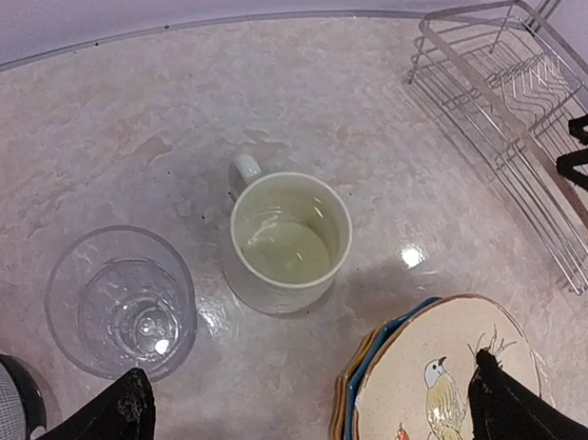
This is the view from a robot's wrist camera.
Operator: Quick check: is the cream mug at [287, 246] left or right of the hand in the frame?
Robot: left
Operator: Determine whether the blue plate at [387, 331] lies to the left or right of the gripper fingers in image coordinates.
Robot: right
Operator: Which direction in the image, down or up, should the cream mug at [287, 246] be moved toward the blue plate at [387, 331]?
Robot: down
